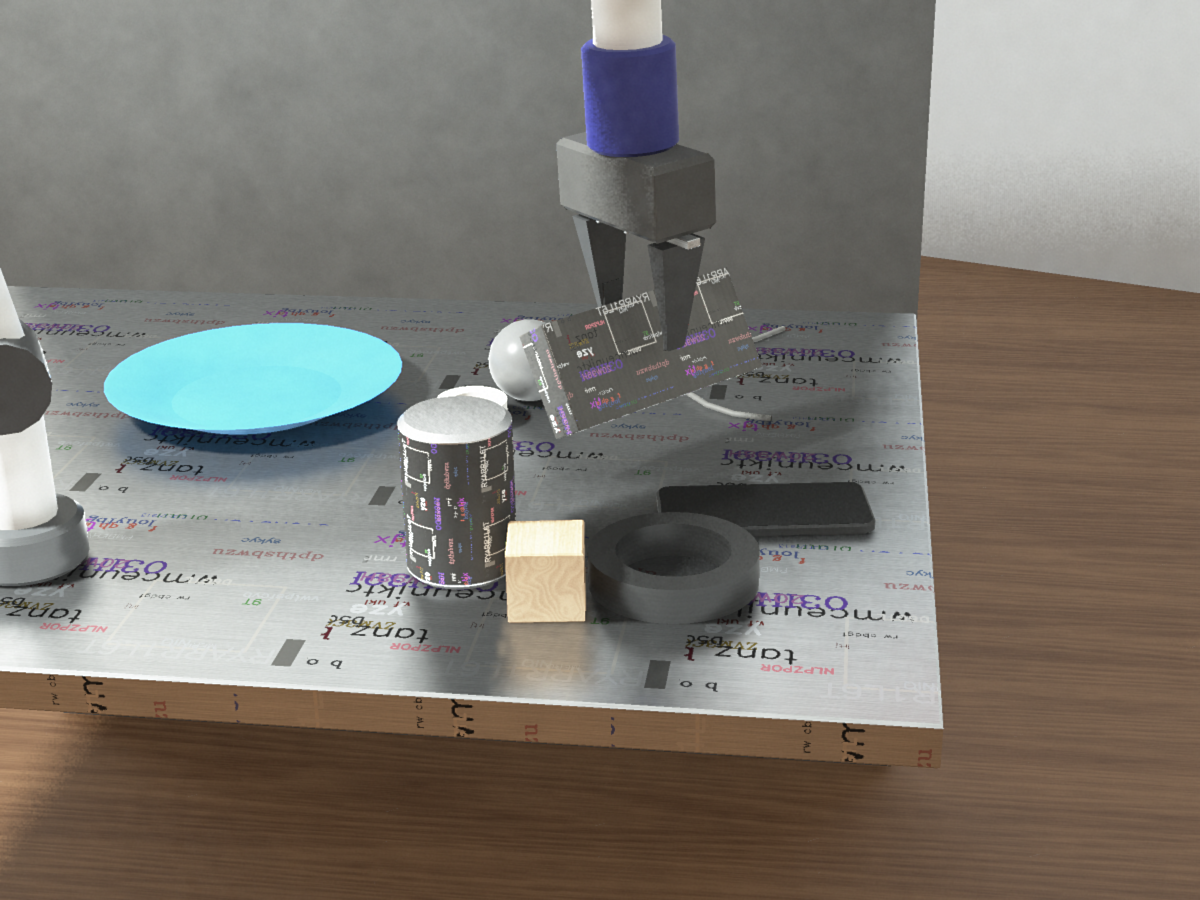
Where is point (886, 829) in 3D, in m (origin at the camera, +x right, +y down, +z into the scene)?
(0.319, 0.423, 1.968)

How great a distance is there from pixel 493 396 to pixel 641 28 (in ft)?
1.133

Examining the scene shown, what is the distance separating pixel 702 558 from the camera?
1.188 meters

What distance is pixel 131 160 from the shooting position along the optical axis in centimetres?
191.0

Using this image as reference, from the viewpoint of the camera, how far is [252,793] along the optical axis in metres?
2.052

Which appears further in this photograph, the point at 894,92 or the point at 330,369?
the point at 894,92

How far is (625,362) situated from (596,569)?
0.214 meters

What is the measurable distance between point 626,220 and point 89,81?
886 mm

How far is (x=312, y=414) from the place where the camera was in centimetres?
142.4

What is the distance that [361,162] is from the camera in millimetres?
1874

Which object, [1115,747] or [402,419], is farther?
[1115,747]

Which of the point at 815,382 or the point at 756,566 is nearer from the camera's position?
the point at 756,566

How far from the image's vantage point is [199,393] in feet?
4.823

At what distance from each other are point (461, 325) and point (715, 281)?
1.178ft

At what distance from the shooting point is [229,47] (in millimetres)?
1844

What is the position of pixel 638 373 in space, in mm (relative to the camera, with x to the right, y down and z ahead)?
(28, -56, 1292)

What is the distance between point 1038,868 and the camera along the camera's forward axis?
6.232 ft
